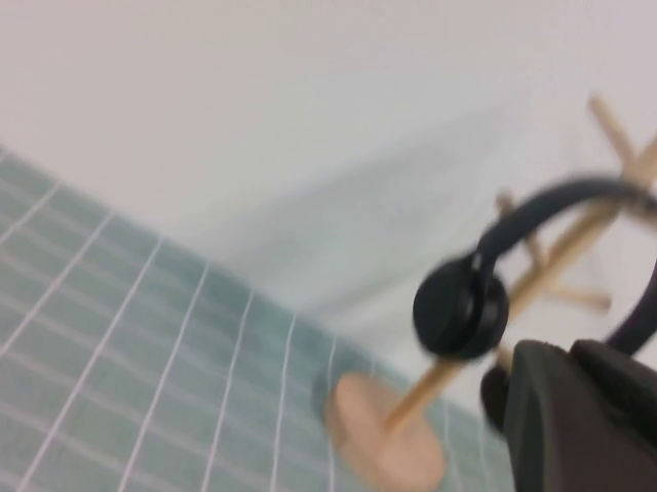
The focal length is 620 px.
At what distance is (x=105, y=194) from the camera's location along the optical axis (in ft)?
1.98

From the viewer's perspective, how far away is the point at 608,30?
20.51 inches

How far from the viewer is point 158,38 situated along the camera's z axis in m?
0.53

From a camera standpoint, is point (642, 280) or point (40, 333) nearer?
point (40, 333)

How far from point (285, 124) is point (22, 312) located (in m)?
0.27

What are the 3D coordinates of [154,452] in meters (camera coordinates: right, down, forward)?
(-0.117, 0.133, 0.416)

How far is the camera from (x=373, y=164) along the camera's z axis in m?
0.58

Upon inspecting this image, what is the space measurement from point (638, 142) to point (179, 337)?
43.6 cm

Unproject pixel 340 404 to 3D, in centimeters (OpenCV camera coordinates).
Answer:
(0.8, 13.7, 56.3)

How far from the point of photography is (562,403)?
89 millimetres

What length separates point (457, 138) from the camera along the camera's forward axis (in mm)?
567

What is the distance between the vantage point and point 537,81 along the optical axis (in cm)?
54.2

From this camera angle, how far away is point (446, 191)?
0.59 metres

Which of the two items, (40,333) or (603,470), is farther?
(40,333)

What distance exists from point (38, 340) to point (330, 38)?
327 mm

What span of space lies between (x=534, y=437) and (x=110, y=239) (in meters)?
0.55

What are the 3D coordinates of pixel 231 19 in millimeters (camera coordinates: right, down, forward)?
(-82, -191, 517)

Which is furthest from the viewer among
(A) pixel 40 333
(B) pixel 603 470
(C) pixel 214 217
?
(C) pixel 214 217

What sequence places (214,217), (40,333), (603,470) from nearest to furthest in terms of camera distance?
(603,470) < (40,333) < (214,217)

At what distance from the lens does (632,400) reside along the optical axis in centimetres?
8.9

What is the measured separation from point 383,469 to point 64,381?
0.26 m

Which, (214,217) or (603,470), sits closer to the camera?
(603,470)

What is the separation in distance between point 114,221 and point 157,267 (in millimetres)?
66
